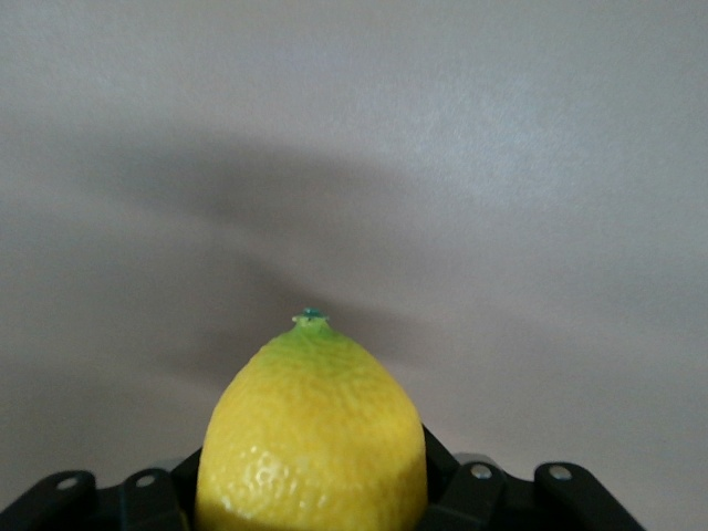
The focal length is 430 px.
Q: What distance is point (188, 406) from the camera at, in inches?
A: 10.3 inches.
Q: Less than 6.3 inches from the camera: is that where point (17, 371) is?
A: No.
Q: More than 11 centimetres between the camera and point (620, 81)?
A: Yes.
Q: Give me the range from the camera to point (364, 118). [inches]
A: 8.5 inches.
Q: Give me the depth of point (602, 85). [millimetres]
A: 208 millimetres.
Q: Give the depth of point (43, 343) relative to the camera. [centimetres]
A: 25.4 centimetres.
